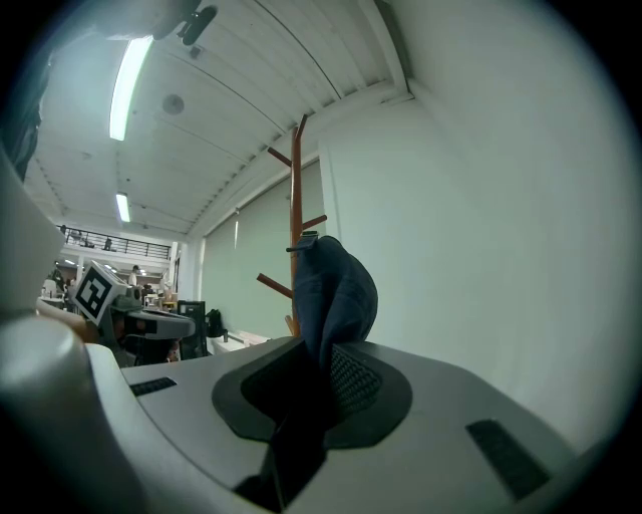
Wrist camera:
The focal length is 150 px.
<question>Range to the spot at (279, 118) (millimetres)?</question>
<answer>1224</answer>
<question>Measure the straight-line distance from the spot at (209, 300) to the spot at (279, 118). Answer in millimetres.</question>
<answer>3164</answer>
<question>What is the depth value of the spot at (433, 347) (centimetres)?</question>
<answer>62.6</answer>
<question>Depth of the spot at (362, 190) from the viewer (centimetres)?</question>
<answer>98.1</answer>
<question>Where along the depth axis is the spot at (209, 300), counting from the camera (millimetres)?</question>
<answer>2525</answer>
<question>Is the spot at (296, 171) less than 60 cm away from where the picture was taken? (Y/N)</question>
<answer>Y</answer>
